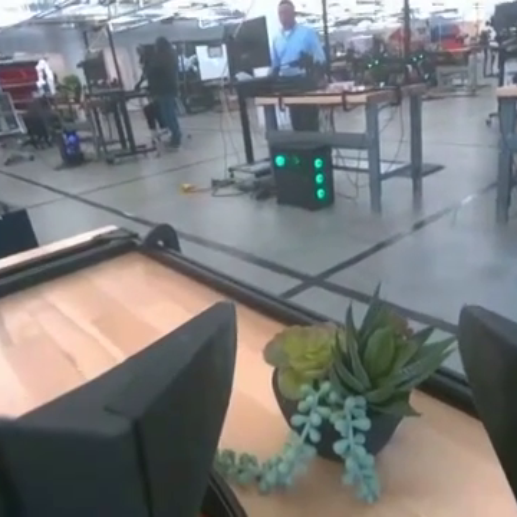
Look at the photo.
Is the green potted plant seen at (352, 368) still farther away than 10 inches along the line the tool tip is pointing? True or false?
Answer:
false
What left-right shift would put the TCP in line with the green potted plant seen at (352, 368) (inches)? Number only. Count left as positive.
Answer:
-0.8
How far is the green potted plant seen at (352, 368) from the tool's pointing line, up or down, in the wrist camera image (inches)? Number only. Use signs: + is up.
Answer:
-4.6
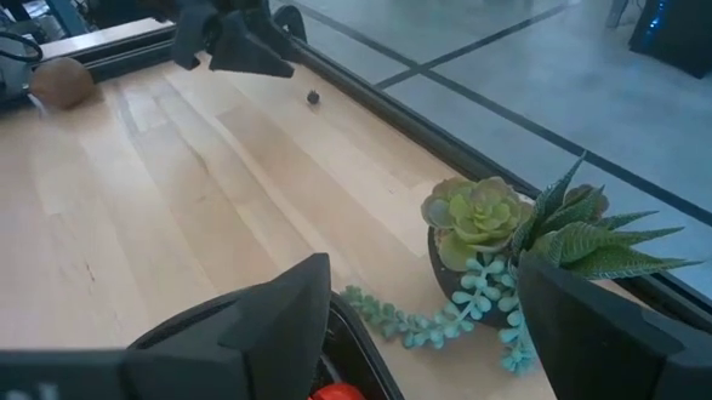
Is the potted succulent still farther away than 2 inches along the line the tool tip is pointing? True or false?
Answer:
true
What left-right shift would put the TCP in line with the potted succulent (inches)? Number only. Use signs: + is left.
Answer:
-2.0
